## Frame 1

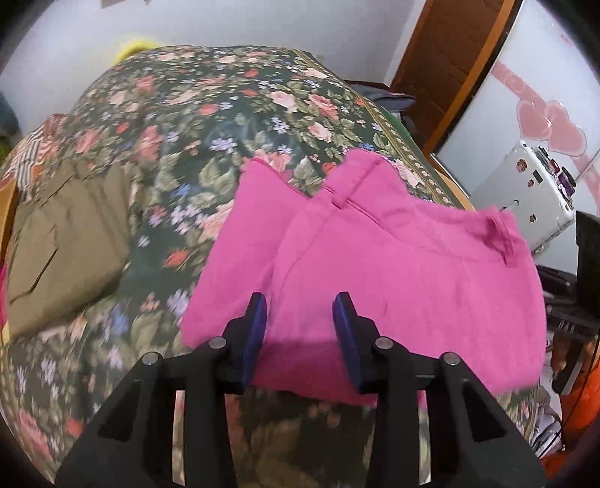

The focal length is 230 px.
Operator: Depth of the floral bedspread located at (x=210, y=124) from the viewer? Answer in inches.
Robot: It's about 9 inches away.
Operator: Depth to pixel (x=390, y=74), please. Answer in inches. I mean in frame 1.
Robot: I'd estimate 67 inches.
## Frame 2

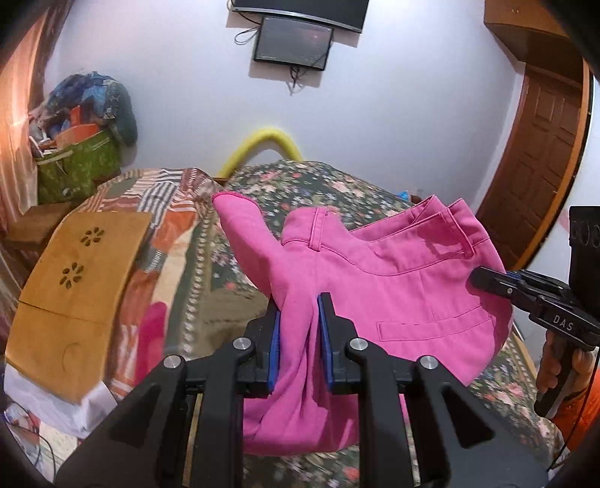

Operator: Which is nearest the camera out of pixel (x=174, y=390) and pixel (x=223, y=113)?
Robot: It looks like pixel (x=174, y=390) is nearer.
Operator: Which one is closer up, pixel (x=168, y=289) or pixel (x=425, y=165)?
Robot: The closer one is pixel (x=168, y=289).
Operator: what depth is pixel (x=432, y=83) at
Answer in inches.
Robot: That's 45 inches.
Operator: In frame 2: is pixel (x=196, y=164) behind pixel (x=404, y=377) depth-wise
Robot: yes
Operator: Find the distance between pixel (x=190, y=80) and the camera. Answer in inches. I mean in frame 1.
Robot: 13 inches, roughly.
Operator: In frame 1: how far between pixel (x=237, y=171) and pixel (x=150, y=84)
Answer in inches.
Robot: About 14 inches, straight-line.
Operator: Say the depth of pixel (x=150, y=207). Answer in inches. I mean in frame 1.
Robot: It's 8 inches away.
